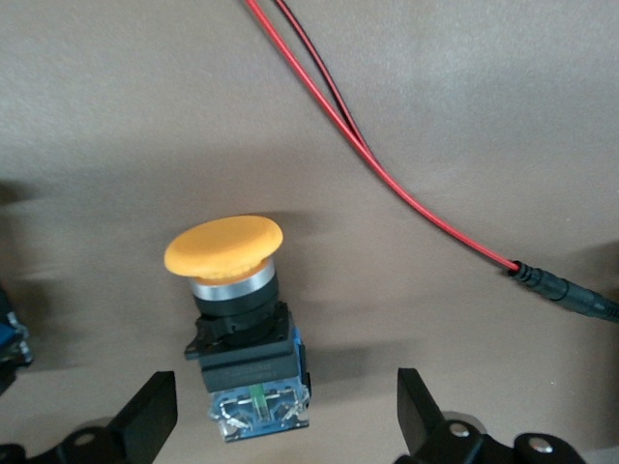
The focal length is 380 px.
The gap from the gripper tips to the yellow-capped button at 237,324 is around 51 millimeters.
